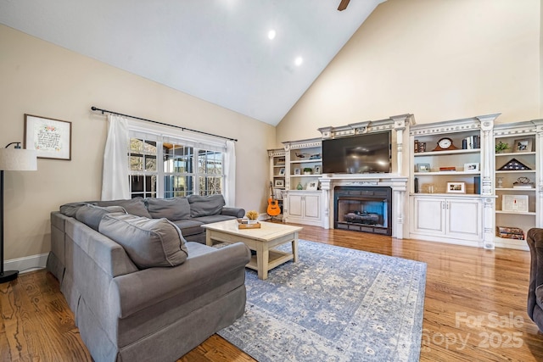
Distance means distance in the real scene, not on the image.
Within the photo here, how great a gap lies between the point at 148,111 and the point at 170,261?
344 cm

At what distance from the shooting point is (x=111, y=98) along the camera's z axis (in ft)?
11.2

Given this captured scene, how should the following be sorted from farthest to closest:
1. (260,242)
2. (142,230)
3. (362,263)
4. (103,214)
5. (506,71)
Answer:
(506,71)
(362,263)
(260,242)
(103,214)
(142,230)

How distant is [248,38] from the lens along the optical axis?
404cm

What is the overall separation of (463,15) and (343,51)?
2.24 m

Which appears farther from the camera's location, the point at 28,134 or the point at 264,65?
the point at 264,65

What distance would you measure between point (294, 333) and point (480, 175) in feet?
13.7

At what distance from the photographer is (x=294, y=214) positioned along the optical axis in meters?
5.80

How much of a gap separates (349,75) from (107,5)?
4713mm

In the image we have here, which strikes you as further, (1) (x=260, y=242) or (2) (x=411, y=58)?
(2) (x=411, y=58)

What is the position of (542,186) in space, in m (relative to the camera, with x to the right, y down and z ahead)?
(4.09, 0.08, 3.40)

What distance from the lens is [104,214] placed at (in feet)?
5.56

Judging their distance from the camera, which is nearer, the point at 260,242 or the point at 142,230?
the point at 142,230

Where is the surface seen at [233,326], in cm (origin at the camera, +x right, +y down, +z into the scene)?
(-28, 109, 169)

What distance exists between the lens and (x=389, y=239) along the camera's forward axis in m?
4.23

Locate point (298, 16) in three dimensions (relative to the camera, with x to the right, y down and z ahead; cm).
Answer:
(50, -306, 418)

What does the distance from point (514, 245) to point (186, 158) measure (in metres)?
5.89

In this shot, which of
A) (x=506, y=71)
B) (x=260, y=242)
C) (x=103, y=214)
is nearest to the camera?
(x=103, y=214)

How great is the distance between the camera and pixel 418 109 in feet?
14.9

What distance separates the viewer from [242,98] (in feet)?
17.0

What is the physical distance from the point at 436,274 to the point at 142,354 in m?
3.00

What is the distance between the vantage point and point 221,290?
163 cm

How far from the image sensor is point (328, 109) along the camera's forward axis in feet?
18.7
